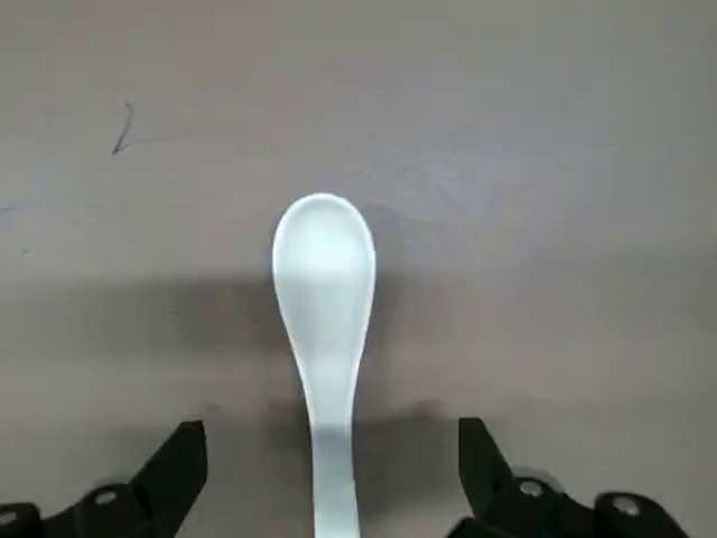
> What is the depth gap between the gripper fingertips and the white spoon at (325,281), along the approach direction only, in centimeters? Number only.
0.6
